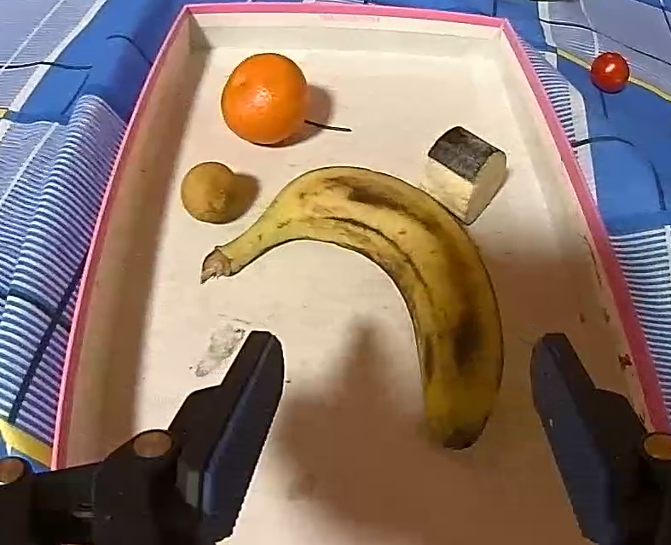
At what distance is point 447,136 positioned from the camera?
0.690 feet

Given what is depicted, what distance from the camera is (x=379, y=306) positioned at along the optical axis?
0.20 metres

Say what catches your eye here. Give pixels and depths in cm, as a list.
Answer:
- banana (409,241): 18.3 cm
- small brown fruit (210,193): 19.9 cm
- pink-rimmed tray (127,155): 19.8 cm

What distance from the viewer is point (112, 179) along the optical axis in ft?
0.61

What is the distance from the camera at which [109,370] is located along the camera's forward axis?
0.555 feet

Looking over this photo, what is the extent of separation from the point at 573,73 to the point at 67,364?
31.8 cm

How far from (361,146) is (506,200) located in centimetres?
7.2

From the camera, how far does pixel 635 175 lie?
0.22 metres

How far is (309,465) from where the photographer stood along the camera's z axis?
0.538ft

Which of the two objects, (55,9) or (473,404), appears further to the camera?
(55,9)

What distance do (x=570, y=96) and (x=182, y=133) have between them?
0.668 ft

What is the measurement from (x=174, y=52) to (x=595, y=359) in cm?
24.5

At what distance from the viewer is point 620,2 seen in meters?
0.37

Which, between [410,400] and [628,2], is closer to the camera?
[410,400]

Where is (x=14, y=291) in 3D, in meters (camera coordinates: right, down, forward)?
(-0.116, 0.010, 0.165)

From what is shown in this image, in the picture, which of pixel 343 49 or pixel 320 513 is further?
pixel 343 49

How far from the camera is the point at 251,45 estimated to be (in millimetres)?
276

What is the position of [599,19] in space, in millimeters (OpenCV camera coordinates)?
(208, -199, 343)
